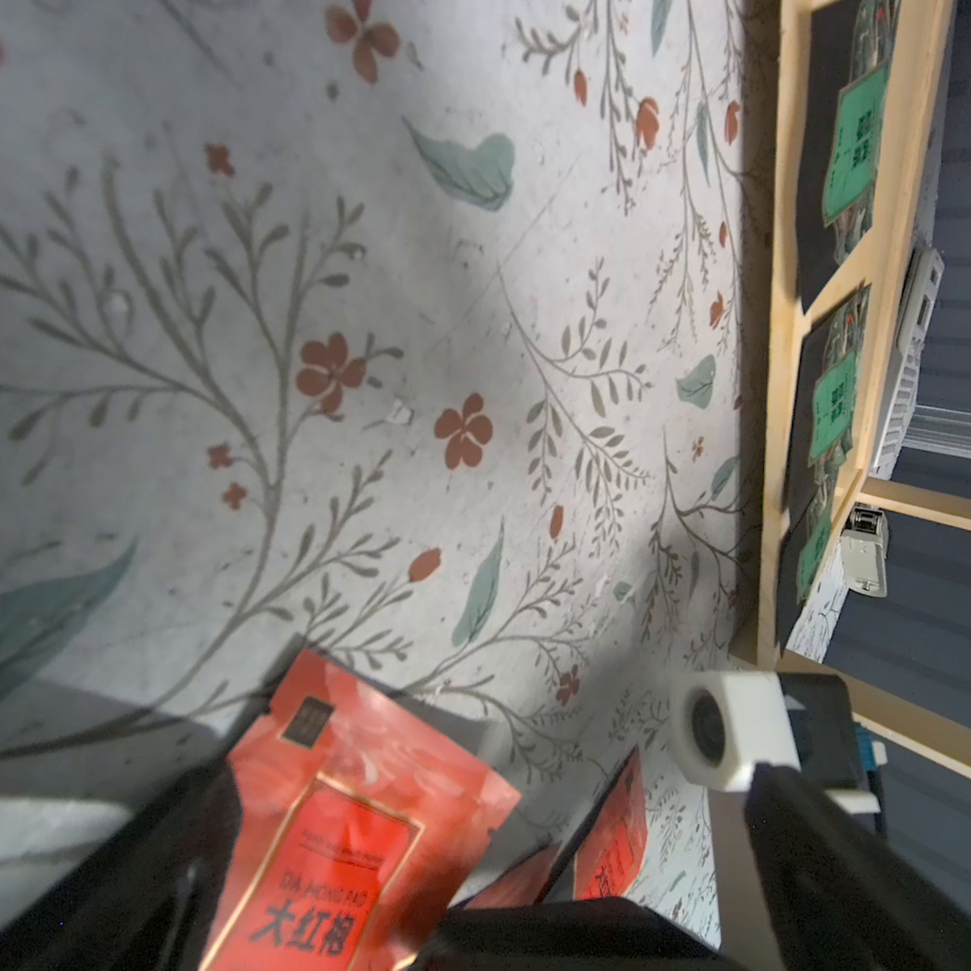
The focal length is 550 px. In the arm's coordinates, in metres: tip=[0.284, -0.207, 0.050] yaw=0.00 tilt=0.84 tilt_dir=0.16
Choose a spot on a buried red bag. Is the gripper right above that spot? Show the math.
Buried red bag: pixel (375, 811)
Going straight down, the gripper lands at: (368, 698)
Gap right in the image ≈ -0.002 m
Gap up in the image ≈ -0.026 m
Image right, in the arm's axes = (cos(yaw), sin(yaw)) = (cos(0.00), sin(0.00)) = (1.000, 0.000)
Image up, in the arm's axes = (-sin(yaw), cos(yaw)) = (0.000, 1.000)
Move = gap right * image right + gap up * image up = -0.002 * (1.000, 0.000) + (-0.026) * (0.000, 1.000) = (-0.002, -0.026) m
Target = tip + move = (0.284, -0.207) + (-0.002, -0.026) = (0.282, -0.233) m
Length of the move = sqrt((-0.002)^2 + (-0.026)^2) = 0.026 m
Lined up (within 0.02 m)? 0.026 >= 0.02, so no
